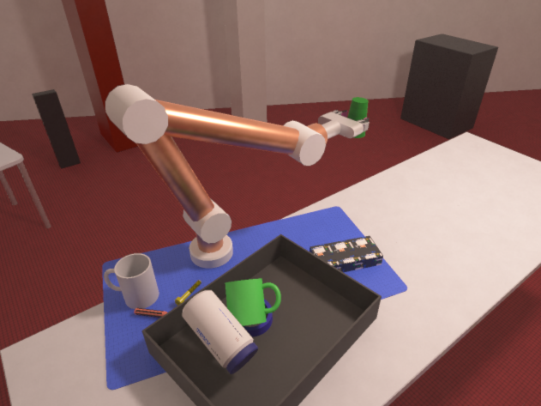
The Euclidean distance from the spot at (x=120, y=388) to the screwdriver at (x=149, y=312) measures 0.168 m.
The distance of the box at (x=350, y=253) from the jar at (x=219, y=330) is about 0.424 m.
The range from the camera to the screwdriver at (x=149, y=312) is 0.902 m.
The camera is separated from the mug at (x=137, y=286) by 0.886 m.
The distance between the lens and the box at (x=350, y=253) is 1.014 m.
The distance between the camera and the jar at (x=219, y=330) comes out to 0.731 m.
In camera coordinates, the spot at (x=333, y=133) has a depth of 1.062 m.
Measured point to point, the spot at (x=170, y=263) and the mug at (x=137, y=286) are 0.164 m apart.
